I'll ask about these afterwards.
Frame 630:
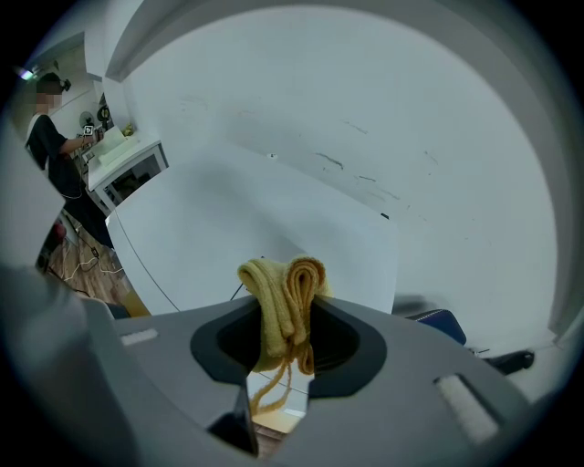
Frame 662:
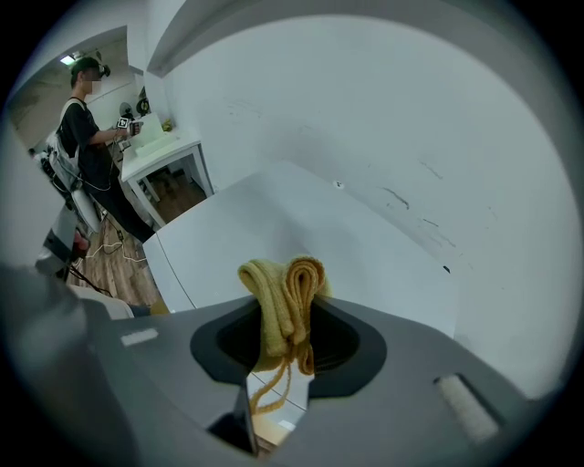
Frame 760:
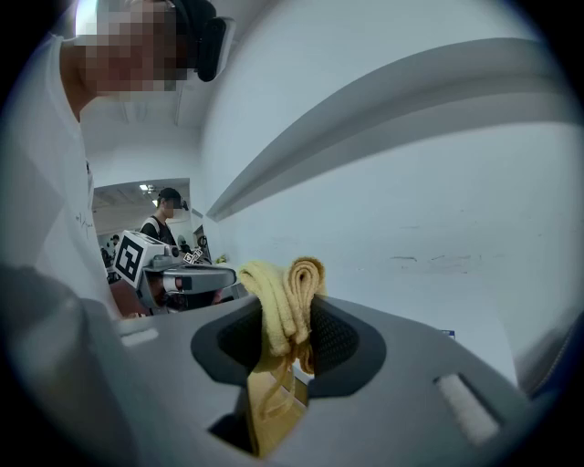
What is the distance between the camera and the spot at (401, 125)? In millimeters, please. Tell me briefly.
Roughly 292 millimetres.

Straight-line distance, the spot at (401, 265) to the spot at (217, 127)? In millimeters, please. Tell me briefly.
roughly 1831 millimetres

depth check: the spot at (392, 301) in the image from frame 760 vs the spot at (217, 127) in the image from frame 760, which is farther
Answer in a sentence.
It's the spot at (217, 127) in the image from frame 760.

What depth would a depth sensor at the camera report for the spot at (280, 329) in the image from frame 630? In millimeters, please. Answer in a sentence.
The spot at (280, 329) in the image from frame 630 sits about 85 millimetres away.

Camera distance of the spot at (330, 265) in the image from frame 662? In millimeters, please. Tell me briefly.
About 157 millimetres.

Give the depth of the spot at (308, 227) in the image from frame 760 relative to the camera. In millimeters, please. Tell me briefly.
Somewhere near 643 millimetres.

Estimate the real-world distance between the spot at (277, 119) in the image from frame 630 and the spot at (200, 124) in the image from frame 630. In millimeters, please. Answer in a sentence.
I get 386 millimetres.

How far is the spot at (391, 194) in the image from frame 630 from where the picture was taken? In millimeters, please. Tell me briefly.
Depth: 297 millimetres.

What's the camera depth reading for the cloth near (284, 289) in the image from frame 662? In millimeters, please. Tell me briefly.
Estimated at 89 millimetres.

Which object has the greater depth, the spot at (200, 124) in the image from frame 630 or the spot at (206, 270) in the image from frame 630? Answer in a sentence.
I'd go with the spot at (200, 124) in the image from frame 630.

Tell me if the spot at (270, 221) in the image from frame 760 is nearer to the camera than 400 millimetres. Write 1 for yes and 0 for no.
0

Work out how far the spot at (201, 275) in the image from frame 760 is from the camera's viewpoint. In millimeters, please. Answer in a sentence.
It's about 165 millimetres away.

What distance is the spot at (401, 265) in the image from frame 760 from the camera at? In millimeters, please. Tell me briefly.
Approximately 363 millimetres.

